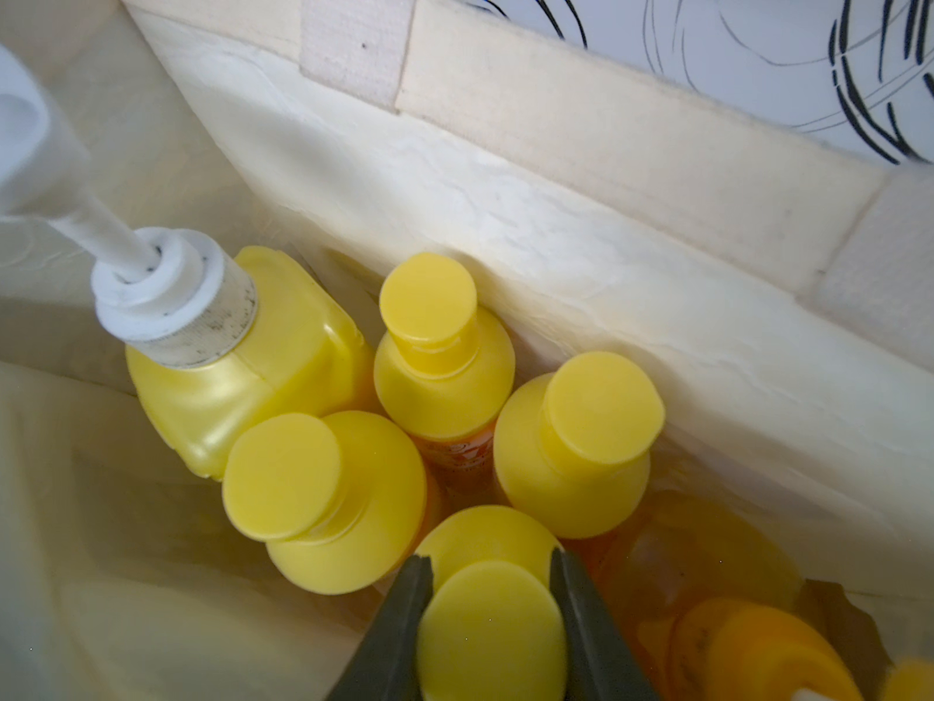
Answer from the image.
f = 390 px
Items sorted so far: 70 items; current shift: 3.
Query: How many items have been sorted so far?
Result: 70 items have been sorted so far.
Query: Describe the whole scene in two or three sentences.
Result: Several yellow bottles with yellow caps stand in a pale, soft-sided container, along with a yellow bottle that has a white pump. Two dark gripper fingers at the bottom are on either side of one of the capped bottles. Orange items are at the lower right, and a white surface with black curved lines shows beyond the container's edge.
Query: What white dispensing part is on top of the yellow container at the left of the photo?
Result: Pump
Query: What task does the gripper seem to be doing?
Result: Moving a bottle in or out
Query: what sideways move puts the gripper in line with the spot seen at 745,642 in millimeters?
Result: right by 56 millimeters
